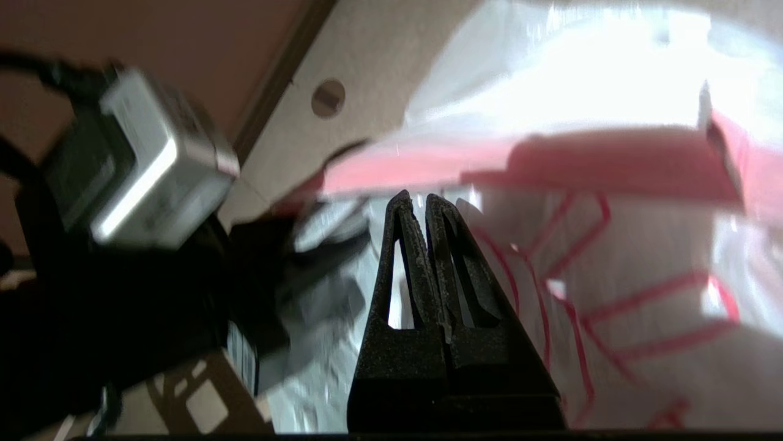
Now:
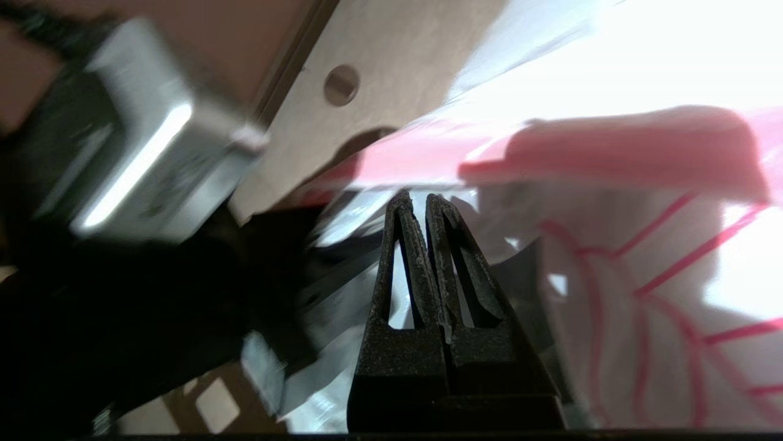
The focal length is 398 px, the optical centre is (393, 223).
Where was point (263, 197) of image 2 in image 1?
[252, 204]
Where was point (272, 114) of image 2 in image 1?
[262, 125]
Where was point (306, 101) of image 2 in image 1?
[294, 114]
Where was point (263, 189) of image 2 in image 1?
[253, 197]
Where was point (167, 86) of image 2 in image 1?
[163, 130]
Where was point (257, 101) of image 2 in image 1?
[245, 116]
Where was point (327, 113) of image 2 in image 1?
[314, 124]
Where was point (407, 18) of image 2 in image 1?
[390, 36]
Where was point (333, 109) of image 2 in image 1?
[320, 121]
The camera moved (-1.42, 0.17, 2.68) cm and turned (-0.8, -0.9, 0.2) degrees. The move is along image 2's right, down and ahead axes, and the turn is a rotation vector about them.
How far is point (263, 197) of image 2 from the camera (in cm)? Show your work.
In image 1: (252, 204)
Lens distortion: small
With the camera's turn undone = (252, 204) rotated by (0.8, 0.9, -0.2) degrees = (259, 199)
Parallax in x = 259 - 263 = -4 px, too small to triangulate
Depth by eye ~ 60.9 cm
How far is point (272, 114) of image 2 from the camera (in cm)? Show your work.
In image 1: (262, 125)
Lens distortion: small
With the camera's turn undone = (262, 125) rotated by (0.8, 0.9, -0.2) degrees = (268, 120)
Parallax in y = 120 - 114 = 6 px, too small to triangulate
Depth by eye ~ 61.4 cm
